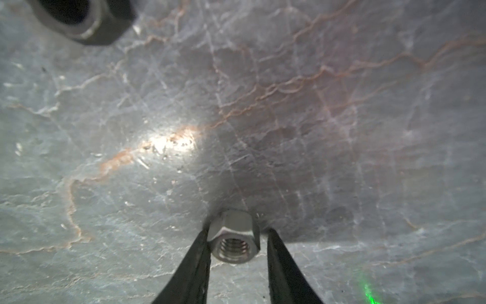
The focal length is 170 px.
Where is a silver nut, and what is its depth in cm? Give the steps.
Pixel: (233, 233)
Endpoints: (207, 236), (259, 236)
Apparent size = 259 - 207 = 52 px
Real size ≈ 2.6 cm
Distance from the camera = focal length × real size / apparent size = 170 × 2.6 / 52 = 8.5 cm
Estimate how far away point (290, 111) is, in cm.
6.4
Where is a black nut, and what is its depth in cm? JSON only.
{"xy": [92, 22], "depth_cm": 4.4}
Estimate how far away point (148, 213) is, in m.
0.09
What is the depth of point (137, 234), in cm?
10.0
